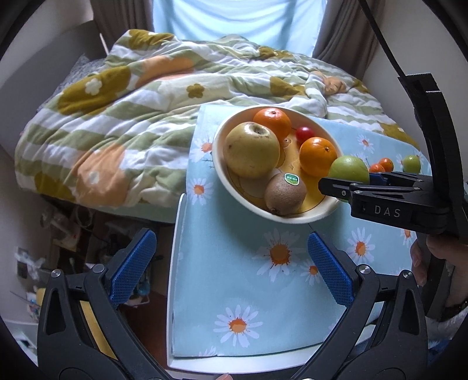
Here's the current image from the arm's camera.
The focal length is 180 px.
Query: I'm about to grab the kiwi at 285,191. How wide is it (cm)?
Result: 4.5 cm
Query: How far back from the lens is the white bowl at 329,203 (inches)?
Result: 8.3 in
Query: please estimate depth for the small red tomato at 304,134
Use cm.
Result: 26.6 cm
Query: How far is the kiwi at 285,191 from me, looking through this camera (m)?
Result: 0.188 m
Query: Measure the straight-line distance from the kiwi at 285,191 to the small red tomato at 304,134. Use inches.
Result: 5.1 in
